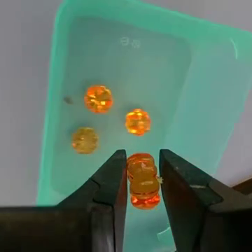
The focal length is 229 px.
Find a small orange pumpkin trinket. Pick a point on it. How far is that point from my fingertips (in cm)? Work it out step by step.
Where the fingertips would meet: pixel (143, 165), depth ≈ 10.9 cm
Small orange pumpkin trinket: pixel (142, 180), depth ≈ 9.2 cm
Forward = object depth − fingertip depth = 9.2 − 10.9 = -1.7 cm
Right of the fingertips ≈ -0.2 cm
Down from the fingertips ≈ 0.3 cm
Total distance = √(forward² + right² + down²) = √((-1.7)² + (-0.2)² + 0.3²) = 1.7 cm
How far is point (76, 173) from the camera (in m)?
0.215
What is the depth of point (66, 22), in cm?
16.6
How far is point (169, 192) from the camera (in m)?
0.089
